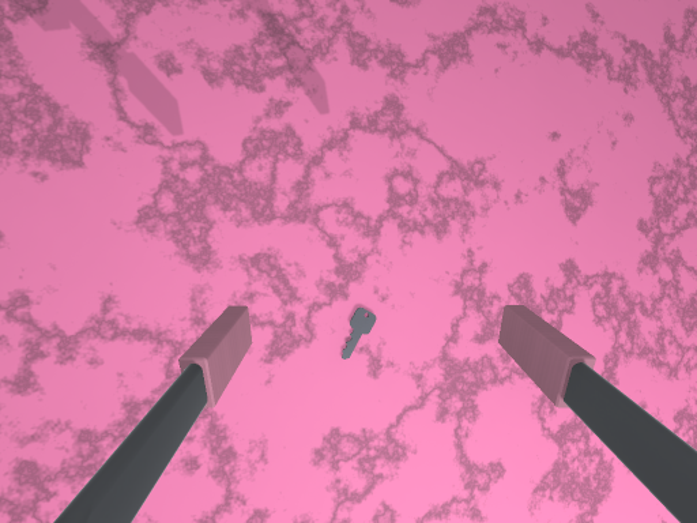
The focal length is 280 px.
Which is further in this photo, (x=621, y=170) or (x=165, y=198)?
(x=621, y=170)

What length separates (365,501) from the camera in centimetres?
22.4

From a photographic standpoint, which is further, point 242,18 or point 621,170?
point 621,170

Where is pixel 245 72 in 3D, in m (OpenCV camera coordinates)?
(-0.084, -0.154, 0.226)

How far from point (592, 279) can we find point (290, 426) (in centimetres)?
31.4

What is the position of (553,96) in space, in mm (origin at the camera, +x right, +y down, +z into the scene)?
(206, -166, 279)

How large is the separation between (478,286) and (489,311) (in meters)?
0.025

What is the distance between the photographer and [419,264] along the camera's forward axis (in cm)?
24.4

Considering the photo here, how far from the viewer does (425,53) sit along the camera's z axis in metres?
0.256

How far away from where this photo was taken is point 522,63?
0.275 metres

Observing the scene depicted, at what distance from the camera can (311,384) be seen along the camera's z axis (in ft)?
0.728

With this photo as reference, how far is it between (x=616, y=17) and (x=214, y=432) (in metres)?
0.559

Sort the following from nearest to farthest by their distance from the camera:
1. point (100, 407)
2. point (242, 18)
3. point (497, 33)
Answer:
point (100, 407), point (242, 18), point (497, 33)

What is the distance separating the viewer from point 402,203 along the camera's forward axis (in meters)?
0.244

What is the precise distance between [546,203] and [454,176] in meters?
0.100

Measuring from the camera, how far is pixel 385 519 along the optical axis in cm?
22.7

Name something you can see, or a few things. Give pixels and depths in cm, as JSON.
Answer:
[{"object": "key", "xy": [360, 328], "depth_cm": 22.8}]

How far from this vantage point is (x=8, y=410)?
0.186m
